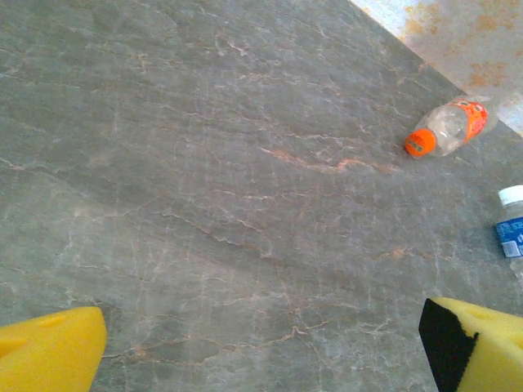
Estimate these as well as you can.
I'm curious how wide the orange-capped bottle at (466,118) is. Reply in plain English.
Around 5.5 cm across.
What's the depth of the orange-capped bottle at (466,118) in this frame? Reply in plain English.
Maybe 39.7 cm.
